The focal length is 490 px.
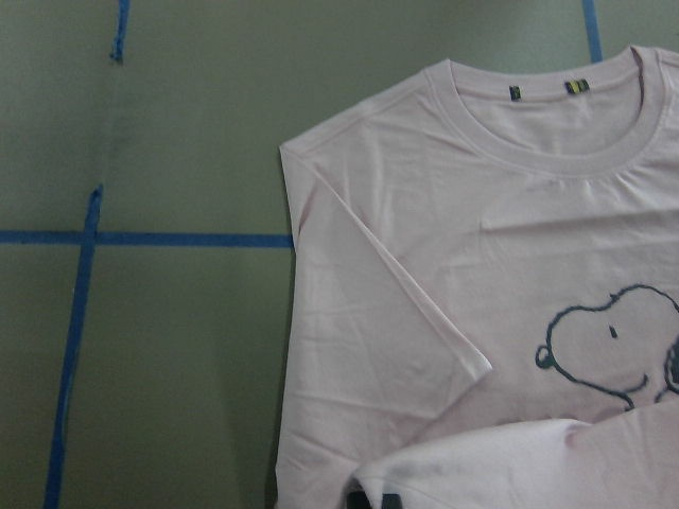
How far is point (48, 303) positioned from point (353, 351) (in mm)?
221

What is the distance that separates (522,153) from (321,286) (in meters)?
0.19

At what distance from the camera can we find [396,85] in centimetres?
39.9

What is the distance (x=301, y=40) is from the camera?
0.41 metres

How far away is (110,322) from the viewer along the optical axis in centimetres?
35.0

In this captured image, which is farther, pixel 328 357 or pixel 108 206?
pixel 108 206

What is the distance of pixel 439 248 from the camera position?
1.191 ft

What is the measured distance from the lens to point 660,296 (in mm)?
356

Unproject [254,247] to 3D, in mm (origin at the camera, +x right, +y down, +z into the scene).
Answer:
(-63, -7, 364)

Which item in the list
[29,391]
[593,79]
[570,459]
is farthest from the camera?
[593,79]

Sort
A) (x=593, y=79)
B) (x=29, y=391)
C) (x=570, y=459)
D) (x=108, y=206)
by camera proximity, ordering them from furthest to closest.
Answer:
(x=593, y=79) → (x=108, y=206) → (x=29, y=391) → (x=570, y=459)

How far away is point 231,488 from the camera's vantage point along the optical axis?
1.058 ft

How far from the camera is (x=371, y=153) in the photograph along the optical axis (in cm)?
38.3

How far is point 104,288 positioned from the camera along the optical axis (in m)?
0.36

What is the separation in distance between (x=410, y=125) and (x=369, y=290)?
13.7 cm

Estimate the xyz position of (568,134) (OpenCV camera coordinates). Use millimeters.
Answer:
(179, -97, 388)

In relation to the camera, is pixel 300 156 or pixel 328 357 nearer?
pixel 328 357

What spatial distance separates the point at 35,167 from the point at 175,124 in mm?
111

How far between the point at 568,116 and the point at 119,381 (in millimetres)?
391

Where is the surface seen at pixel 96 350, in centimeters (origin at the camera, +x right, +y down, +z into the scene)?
(-17.0, 6.5, 34.5)

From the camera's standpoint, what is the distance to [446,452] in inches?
7.40

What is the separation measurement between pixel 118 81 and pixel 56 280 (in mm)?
167
